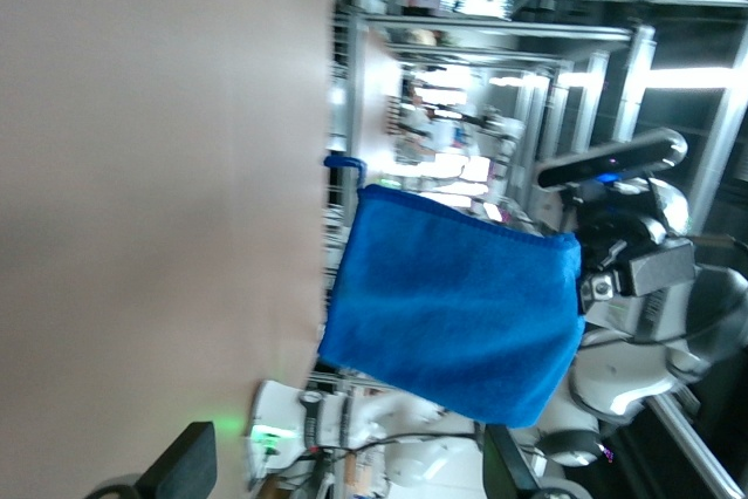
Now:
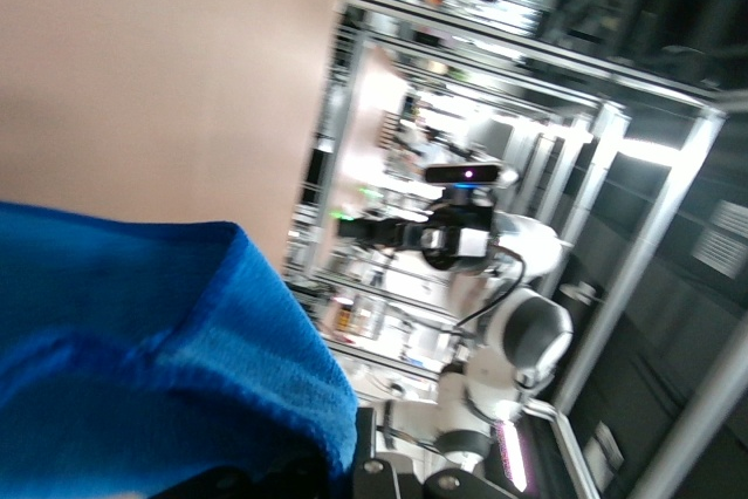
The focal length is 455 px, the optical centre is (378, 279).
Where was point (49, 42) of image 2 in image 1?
[51, 73]
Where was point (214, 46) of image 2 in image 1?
[221, 51]
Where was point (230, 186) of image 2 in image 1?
[261, 203]
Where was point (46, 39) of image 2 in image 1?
[47, 69]
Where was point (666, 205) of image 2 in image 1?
[724, 132]
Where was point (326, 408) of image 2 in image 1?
moved
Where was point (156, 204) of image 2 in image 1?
[195, 236]
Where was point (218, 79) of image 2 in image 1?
[231, 87]
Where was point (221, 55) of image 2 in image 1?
[230, 61]
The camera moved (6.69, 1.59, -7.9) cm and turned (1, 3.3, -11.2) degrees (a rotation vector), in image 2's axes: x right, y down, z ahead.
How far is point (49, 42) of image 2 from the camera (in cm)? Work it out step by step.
Same point in image 1: (51, 73)
Lens distortion: small
Without the rotation = (51, 73) rotated by (-1, -3.3, 11.2) degrees = (61, 10)
Disparity in y = 10 - 42 = -32 px
Pixels from centre = 10 - 279 = -269 px
Depth = (focal length × move down - pixels from centre × move ahead) / disparity = (455 × 1.59 - (-269) × (-7.9)) / (-32) = (723.45 - 2125.1) / (-32) = -1401.65 / (-32) = 43.8 cm
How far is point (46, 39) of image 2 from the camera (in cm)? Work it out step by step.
Same point in image 1: (47, 69)
Lens distortion: small
Without the rotation = (47, 69) rotated by (-1, -3.3, 11.2) degrees = (58, 5)
Disparity in y = 5 - 39 = -34 px
Pixels from centre = 5 - 279 = -274 px
Depth = (focal length × move down - pixels from centre × move ahead) / disparity = (455 × 1.59 - (-274) × (-7.9)) / (-34) = (723.45 - 2164.6) / (-34) = -1441.15 / (-34) = 42.4 cm
